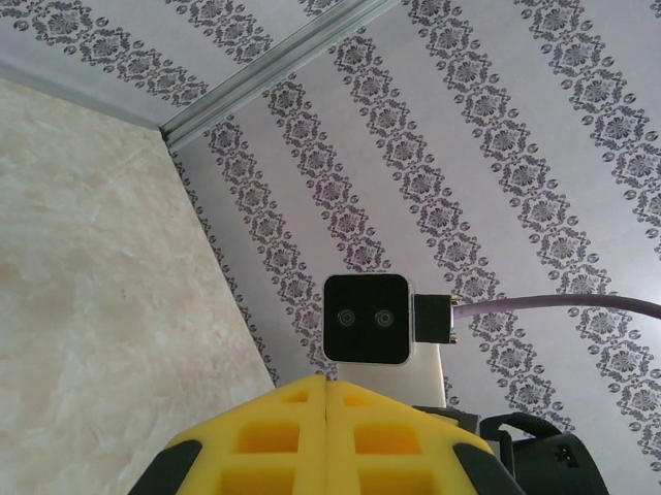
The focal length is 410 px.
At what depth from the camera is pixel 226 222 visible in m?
0.737

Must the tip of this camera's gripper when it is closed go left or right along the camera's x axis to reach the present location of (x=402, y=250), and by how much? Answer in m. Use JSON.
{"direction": "right", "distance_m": 0.125}

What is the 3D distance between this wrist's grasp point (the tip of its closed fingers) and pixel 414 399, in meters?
0.107

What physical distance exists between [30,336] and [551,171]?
0.656 m

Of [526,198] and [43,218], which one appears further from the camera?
[526,198]

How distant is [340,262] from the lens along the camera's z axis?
0.682 metres

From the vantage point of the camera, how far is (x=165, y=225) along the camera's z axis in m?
0.575

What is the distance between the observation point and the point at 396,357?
18.0cm

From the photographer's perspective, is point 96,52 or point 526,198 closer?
point 96,52

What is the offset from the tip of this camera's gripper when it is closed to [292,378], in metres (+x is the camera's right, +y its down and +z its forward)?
(-0.055, 0.190, 0.617)

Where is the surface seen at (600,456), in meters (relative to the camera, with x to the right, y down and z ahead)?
(0.403, 0.299, 0.584)

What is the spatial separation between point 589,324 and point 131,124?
2.430 ft

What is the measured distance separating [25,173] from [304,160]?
0.401m

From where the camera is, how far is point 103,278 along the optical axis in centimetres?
43.2

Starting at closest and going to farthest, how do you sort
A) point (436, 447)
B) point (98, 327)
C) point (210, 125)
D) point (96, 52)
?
point (436, 447), point (98, 327), point (96, 52), point (210, 125)

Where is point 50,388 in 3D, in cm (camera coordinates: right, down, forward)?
(-22.5, 11.3, 33.0)

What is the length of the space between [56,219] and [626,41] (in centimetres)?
75.2

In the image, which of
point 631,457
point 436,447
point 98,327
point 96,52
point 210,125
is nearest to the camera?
point 436,447

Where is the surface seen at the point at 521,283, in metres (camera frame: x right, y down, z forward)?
(0.295, 0.048, 0.605)

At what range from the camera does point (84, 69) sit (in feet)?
1.740

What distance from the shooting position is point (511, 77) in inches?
23.50

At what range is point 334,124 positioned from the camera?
67.6 cm

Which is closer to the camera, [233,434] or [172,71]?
[233,434]

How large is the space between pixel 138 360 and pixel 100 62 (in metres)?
0.394

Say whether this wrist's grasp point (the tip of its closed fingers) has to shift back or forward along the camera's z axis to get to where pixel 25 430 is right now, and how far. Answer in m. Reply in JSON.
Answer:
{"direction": "forward", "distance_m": 0.207}

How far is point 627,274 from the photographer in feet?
1.856

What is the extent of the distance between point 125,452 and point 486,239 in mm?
535
